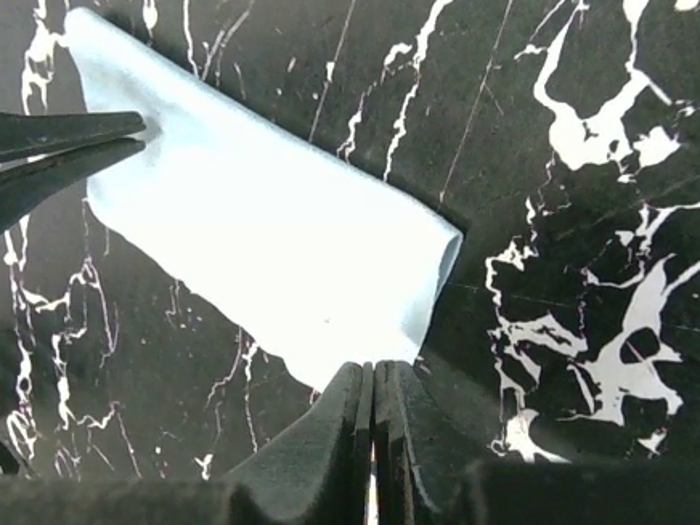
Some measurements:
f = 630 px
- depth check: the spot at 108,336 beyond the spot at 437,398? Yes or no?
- yes
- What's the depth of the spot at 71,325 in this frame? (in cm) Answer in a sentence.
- It's 28.5 cm away.
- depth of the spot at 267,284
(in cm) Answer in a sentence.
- It's 19.3 cm away.
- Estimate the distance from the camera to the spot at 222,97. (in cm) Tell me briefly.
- Around 18.3 cm.
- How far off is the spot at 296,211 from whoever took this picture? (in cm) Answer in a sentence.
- That's 17.6 cm.
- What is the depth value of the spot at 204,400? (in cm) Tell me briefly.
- Approximately 23.7 cm.
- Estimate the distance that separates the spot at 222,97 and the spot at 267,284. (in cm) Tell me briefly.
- Around 5.5 cm, point to point.
